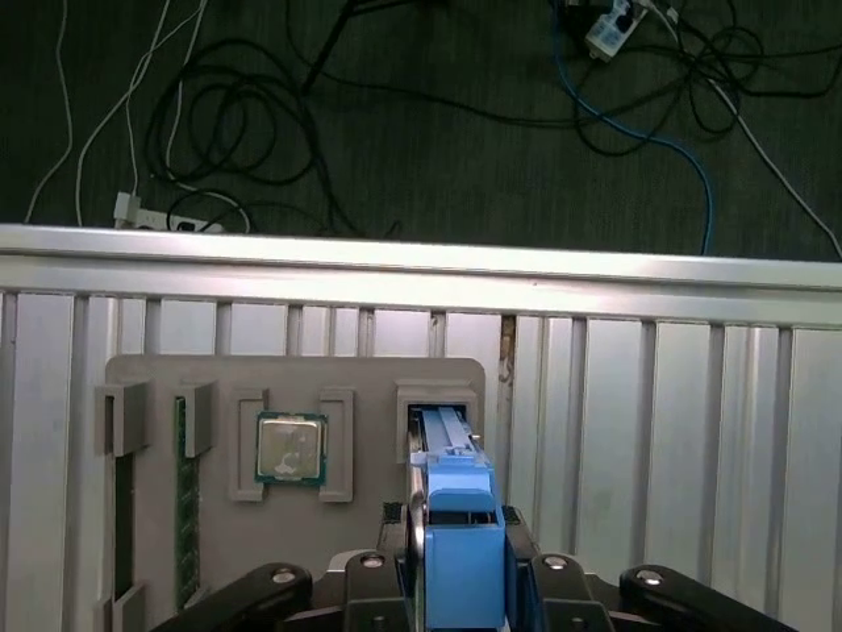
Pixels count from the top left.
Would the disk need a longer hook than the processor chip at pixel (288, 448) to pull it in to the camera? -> no
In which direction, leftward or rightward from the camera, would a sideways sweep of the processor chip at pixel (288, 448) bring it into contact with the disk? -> rightward
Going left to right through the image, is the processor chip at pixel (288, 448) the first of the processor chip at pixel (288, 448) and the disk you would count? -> yes
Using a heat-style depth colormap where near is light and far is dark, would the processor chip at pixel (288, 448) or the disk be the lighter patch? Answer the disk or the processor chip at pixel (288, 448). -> the disk
